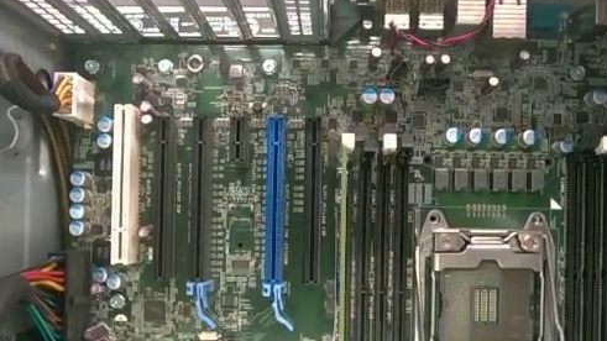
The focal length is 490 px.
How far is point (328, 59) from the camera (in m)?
0.27
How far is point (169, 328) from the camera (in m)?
0.27
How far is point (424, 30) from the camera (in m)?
0.26
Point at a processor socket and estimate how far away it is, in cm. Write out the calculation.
Position in the image: (487, 323)
Edge pixels: (414, 304), (557, 306)
Apparent span = sqrt((557 - 414)^2 + (306 - 304)^2) = 143 px
Physical span ≈ 7.8 cm
Distance from the camera = focal length * physical span / apparent span = 490 * 7.8 / 143 = 26.7 cm
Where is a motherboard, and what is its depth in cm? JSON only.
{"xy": [381, 218], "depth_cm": 26.9}
